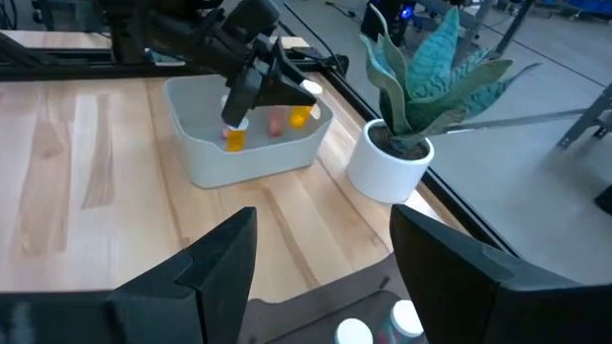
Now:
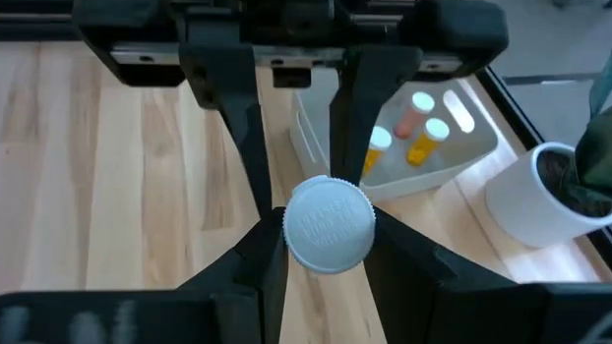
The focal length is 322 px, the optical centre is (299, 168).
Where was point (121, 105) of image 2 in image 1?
[14, 124]
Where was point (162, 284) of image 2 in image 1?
[31, 252]
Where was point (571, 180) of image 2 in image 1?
[389, 136]
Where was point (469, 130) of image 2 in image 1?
[319, 117]
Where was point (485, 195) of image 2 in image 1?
[347, 174]
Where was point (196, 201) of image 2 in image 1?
[78, 189]
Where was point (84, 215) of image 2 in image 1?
out of view
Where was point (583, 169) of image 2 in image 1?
[391, 123]
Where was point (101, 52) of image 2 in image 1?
moved
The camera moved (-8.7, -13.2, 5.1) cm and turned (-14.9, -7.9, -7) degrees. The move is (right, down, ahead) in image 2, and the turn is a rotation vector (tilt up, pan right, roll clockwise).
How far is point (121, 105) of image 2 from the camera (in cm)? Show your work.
Match in image 1: (14, 124)
Lens distortion: small
Corrected for the turn = (14, 124) rotated by (14.9, 7.9, 7) degrees = (78, 11)
Disparity in y = 11 − 105 = -94 px
Pixels from centre = 11 − 168 = -157 px
Depth = (focal length × move down − pixels from centre × move ahead) ÷ disparity = (322 × (-13.2) − (-157) × 5.1) ÷ (-94) = (-4250.4 − (-800.7)) ÷ (-94) = -3449.7 ÷ (-94) = 36.7 cm
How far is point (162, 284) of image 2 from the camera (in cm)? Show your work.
Match in image 1: (31, 252)
Lens distortion: small
Corrected for the turn = (31, 252) rotated by (14.9, 7.9, 7) degrees = (101, 136)
Disparity in y = 136 − 284 = -148 px
Pixels from centre = 136 − 168 = -32 px
Depth = (focal length × move down − pixels from centre × move ahead) ÷ disparity = (322 × (-13.2) − (-32) × 5.1) ÷ (-148) = (-4250.4 − (-163.2)) ÷ (-148) = -4087.2 ÷ (-148) = 27.6 cm
